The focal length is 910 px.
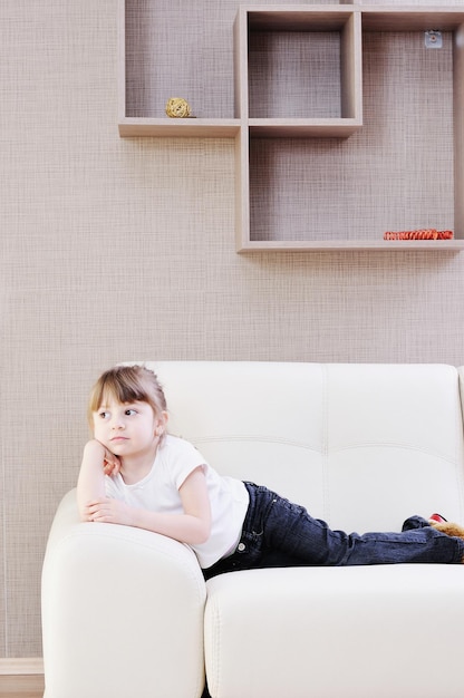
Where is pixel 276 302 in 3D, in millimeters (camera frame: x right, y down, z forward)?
(127, -133, 2623)

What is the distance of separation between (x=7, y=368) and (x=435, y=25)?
5.14 ft

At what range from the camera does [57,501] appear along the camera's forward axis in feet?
8.46

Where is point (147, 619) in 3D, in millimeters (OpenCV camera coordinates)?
(-152, 489, 1646)

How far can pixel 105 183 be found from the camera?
2.58 meters

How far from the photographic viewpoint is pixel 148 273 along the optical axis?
2.60 m

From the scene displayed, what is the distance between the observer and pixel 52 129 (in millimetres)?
2570

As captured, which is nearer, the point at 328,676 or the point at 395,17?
the point at 328,676

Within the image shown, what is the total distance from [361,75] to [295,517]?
126 cm

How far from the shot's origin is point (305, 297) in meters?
2.63

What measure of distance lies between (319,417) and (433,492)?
33cm

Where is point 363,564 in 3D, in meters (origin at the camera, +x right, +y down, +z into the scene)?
(0.29, 0.48, 2.02)

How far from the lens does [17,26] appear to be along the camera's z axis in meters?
2.56

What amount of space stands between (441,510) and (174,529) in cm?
73

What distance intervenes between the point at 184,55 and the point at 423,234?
858mm

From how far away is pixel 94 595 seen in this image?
1.63 meters

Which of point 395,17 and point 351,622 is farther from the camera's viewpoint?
point 395,17

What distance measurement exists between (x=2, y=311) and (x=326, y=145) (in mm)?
1047

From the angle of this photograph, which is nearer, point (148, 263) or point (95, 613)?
point (95, 613)

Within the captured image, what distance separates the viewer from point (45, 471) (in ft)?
8.46

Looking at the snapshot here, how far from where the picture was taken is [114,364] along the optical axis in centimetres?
260
